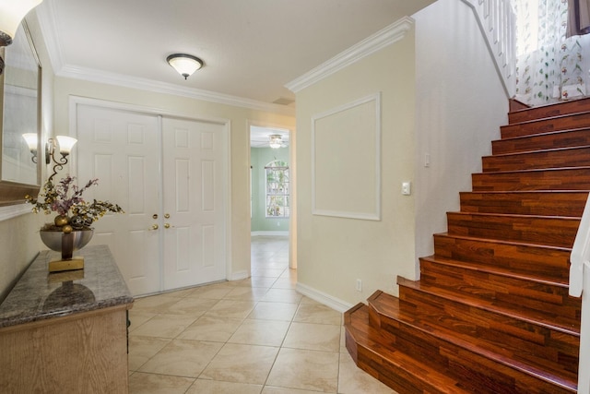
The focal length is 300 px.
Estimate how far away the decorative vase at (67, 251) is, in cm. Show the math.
Endpoints: (39, 233), (93, 233)
Actual size ≈ 30.5 cm
Size in pixels = 93 - 39 = 54 px
Depth = focal length * actual size / size in pixels = 300 * 30.5 / 54 = 169.4 cm
